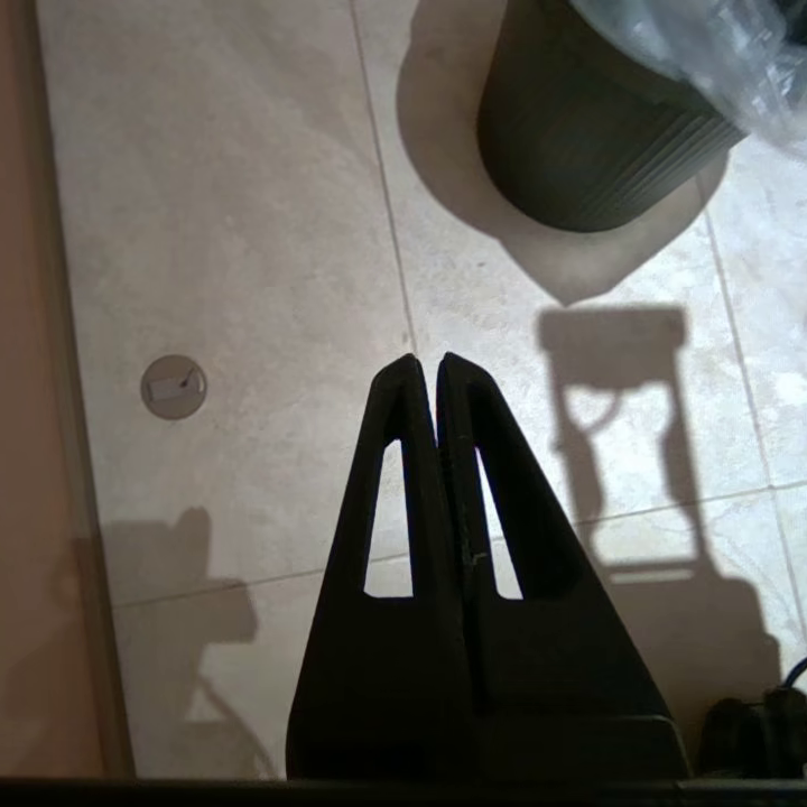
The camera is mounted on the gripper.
**Question:** the small round floor plate how wide
Answer in a sentence.
**Answer:** That'd be about 57mm.

